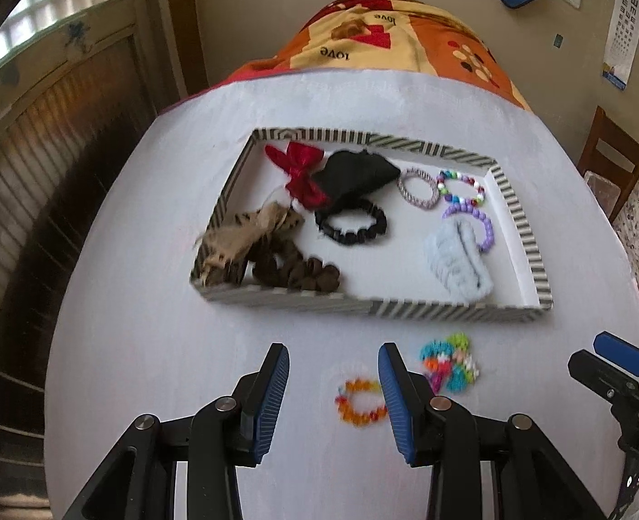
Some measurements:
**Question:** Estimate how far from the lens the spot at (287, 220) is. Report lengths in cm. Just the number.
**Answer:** 26.3

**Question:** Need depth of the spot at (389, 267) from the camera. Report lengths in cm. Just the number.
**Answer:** 25.5

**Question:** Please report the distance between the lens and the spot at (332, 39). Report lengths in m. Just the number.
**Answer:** 0.418

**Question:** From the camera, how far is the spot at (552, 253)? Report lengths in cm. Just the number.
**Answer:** 27.4

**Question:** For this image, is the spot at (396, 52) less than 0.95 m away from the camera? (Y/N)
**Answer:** Y

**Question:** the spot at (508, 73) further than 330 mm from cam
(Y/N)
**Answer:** Y

